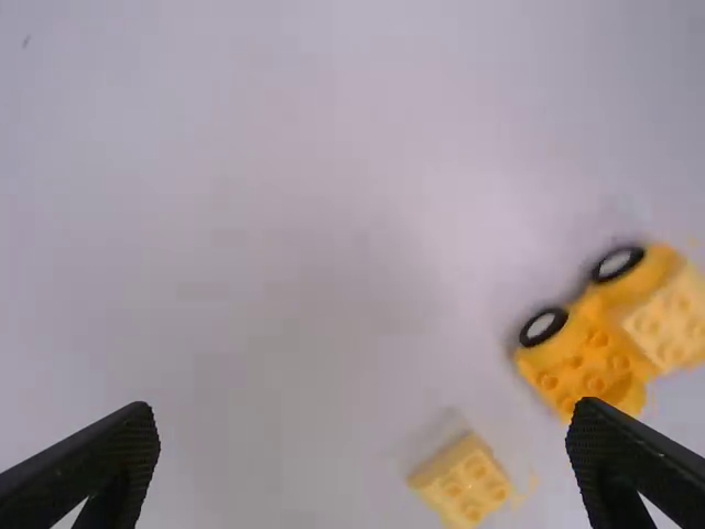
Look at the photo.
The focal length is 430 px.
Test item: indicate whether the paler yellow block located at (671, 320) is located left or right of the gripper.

right

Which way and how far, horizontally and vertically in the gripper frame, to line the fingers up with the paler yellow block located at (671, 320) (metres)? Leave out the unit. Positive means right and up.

(0.138, -0.032)

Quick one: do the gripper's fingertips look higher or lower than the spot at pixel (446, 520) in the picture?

higher

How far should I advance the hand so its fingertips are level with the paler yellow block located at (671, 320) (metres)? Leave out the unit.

0.091

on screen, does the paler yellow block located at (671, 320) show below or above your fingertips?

above

